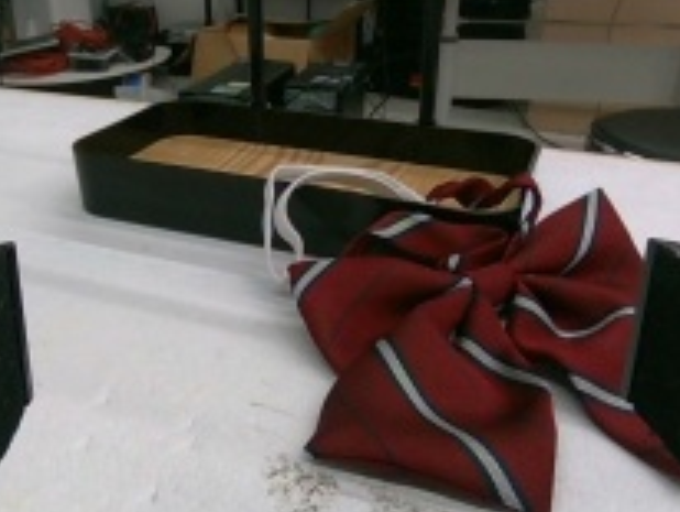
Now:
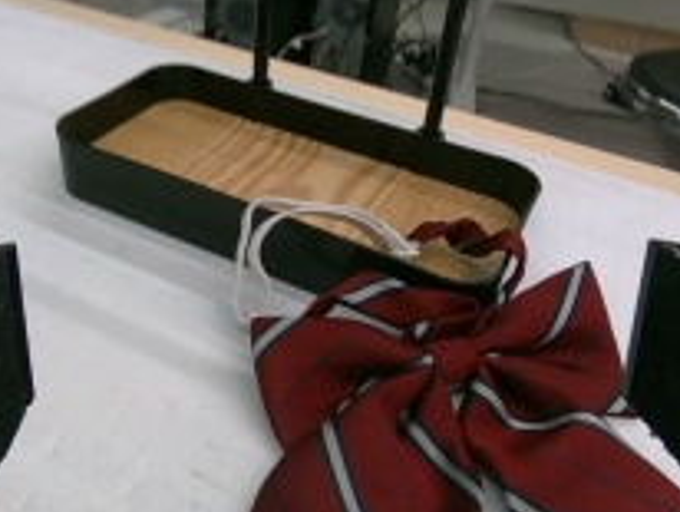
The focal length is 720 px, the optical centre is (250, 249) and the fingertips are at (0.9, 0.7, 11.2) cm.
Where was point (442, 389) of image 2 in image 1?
[486, 305]
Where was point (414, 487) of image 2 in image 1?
[480, 383]
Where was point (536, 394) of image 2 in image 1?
[578, 303]
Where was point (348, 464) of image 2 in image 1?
[409, 371]
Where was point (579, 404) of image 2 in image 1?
[622, 302]
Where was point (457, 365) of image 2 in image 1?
[496, 284]
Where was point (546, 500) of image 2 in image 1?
[611, 381]
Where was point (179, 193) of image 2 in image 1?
[198, 188]
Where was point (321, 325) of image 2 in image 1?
[358, 262]
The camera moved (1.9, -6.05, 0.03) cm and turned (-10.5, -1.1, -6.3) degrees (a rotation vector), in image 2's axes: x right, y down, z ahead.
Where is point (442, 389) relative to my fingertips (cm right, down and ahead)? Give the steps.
In image 1: (486, 305)
Lens distortion: small
Corrected for the turn = (486, 305) rotated by (10.5, 1.1, 6.3) degrees = (501, 199)
Parallax in y = 199 − 389 = -190 px
Pixels from centre = 199 − 249 = -50 px
Depth = (focal length × move down − pixels from centre × move ahead) / parallax = (720 × (-6.05) − (-50) × 0.03) / (-190) = (-4356 − (-1.5)) / (-190) = -4354.5 / (-190) = 22.9 cm
Right of the camera = (x − centre x) × depth / focal length = (442 − 250) × 22.9 / 720 = 6.1 cm
Down from the camera = (y − centre y) × depth / focal length = (389 − 249) × 22.9 / 720 = 4.5 cm
From the fingertips = (right, down, depth) − fingertips = (6.1, 4.5, 22.9) − (0.9, 0.7, 11.2) = (5.2, 3.8, 11.7) cm
Is that point where the fingertips would close? no
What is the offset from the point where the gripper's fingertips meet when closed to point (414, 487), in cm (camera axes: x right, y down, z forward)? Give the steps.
In image 1: (480, 383)
Lens distortion: small
Corrected for the turn = (480, 383) rotated by (10.5, 1.1, 6.3) degrees = (482, 275)
Parallax in y = 275 − 487 = -212 px
Pixels from centre = 275 − 249 = 26 px
Depth = (focal length × move down − pixels from centre × move ahead) / parallax = (720 × (-6.05) − 26 × 0.03) / (-212) = (-4356 − 0.78) / (-212) = -4356.78 / (-212) = 20.6 cm
Right of the camera = (x − centre x) × depth / focal length = (414 − 250) × 20.6 / 720 = 4.7 cm
Down from the camera = (y − centre y) × depth / focal length = (487 − 249) × 20.6 / 720 = 6.8 cm
From the fingertips = (right, down, depth) − fingertips = (4.7, 6.8, 20.6) − (0.9, 0.7, 11.2) = (3.8, 6.1, 9.4) cm
Is that point where the fingertips would close? no
